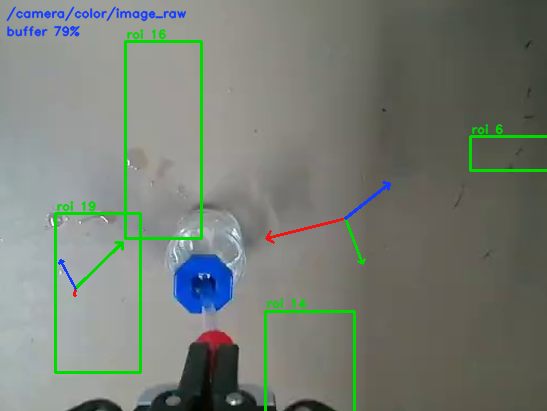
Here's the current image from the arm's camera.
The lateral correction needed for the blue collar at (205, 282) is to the left.
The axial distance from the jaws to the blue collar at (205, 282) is 93 mm.
